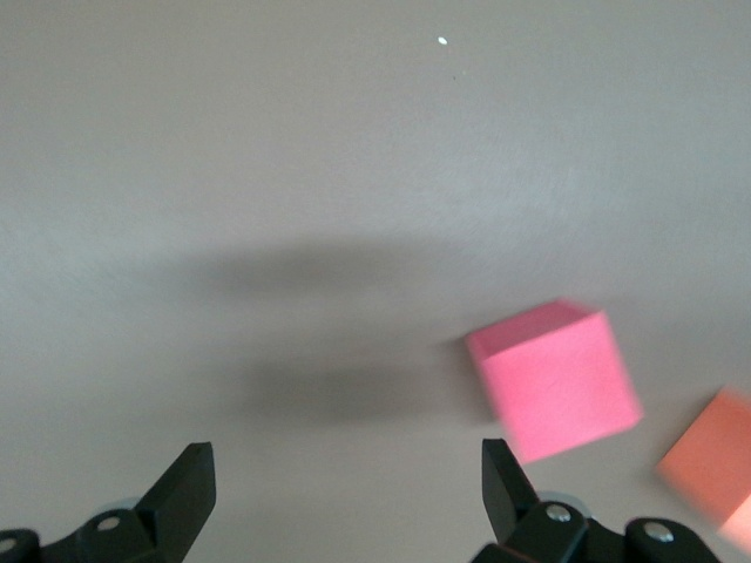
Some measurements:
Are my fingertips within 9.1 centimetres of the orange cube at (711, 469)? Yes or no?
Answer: No.
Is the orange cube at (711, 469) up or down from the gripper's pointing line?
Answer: Down.
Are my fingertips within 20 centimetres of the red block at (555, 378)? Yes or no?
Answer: Yes.
